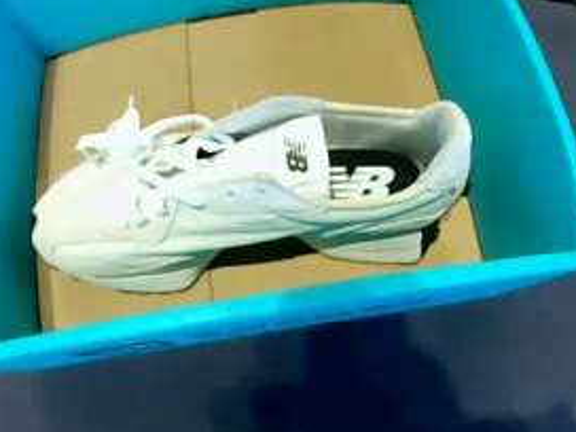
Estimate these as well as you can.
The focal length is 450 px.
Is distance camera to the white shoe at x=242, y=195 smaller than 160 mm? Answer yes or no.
No.
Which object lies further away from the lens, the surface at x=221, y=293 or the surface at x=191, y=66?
The surface at x=191, y=66.
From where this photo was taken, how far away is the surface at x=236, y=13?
395 mm.
